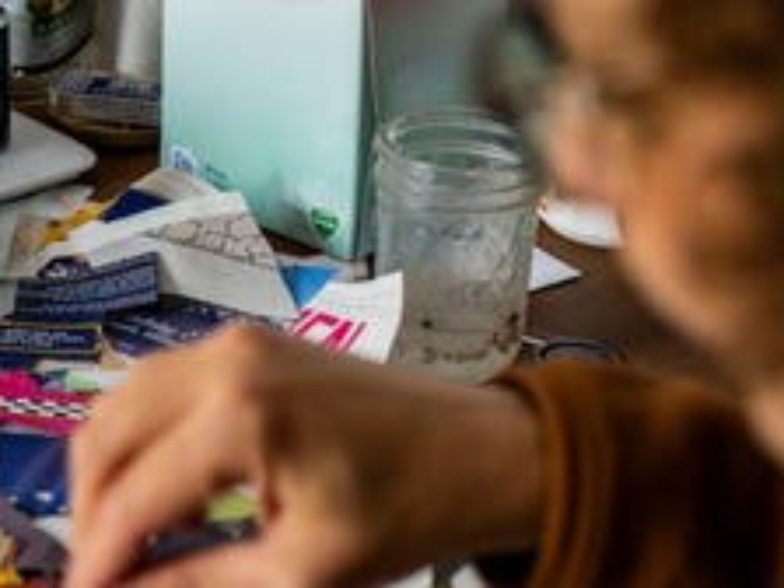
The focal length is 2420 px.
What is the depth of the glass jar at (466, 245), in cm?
120.2
